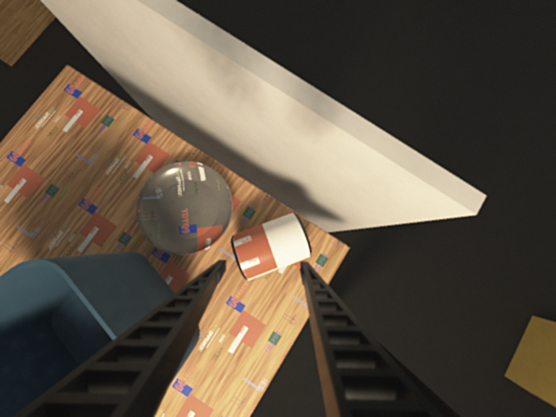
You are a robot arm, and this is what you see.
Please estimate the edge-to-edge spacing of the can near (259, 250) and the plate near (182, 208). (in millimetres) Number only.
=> 17
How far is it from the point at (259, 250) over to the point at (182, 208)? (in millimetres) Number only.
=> 166
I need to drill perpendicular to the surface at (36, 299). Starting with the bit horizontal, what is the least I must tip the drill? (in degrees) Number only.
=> 0
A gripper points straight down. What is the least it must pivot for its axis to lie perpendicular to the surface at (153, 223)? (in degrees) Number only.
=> 27
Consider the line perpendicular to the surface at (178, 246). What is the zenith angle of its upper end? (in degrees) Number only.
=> 31
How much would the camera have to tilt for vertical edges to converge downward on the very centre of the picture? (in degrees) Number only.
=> 8
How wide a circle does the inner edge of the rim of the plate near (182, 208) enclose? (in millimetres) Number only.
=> 152
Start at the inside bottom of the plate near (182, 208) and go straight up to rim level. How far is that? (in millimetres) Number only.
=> 17
